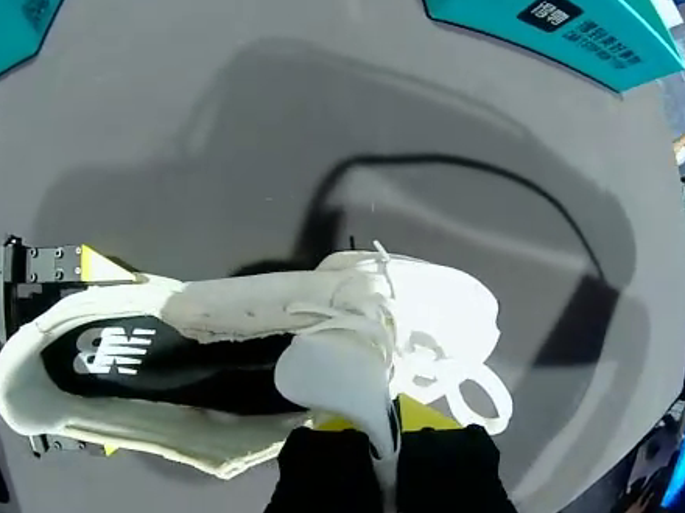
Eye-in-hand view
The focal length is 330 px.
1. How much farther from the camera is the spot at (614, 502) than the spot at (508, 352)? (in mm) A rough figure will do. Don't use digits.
one thousand ninety-nine millimetres
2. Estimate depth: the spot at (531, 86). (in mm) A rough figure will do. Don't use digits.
two hundred eighty-five millimetres
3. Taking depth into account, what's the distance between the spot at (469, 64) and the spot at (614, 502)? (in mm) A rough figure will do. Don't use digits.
three thousand one hundred eight millimetres
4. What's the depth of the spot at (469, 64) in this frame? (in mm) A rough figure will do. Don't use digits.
two hundred sixty-five millimetres
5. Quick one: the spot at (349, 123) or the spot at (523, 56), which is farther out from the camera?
the spot at (523, 56)
